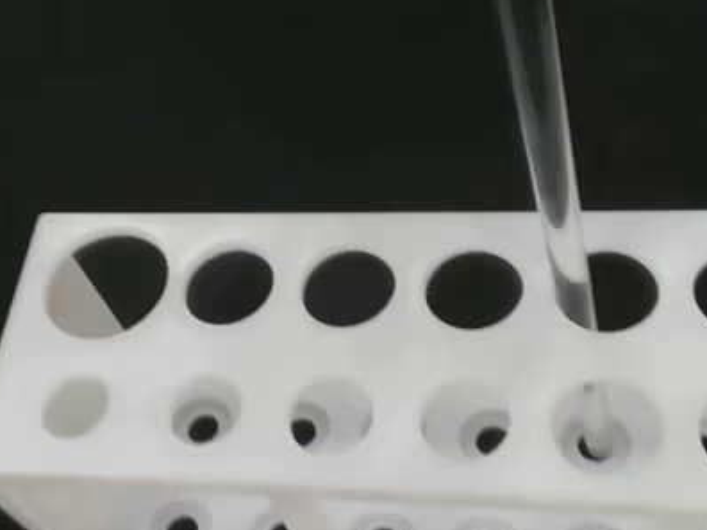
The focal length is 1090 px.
How far does the camera sit from the spot at (384, 418) in inches? Format: JSON Answer: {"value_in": 8.9}
Depth reading at the spot at (634, 491) in inches? Format: JSON Answer: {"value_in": 8.3}
i need the depth for the spot at (436, 488)
Report lengths in inches. Format: JSON Answer: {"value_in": 8.5}
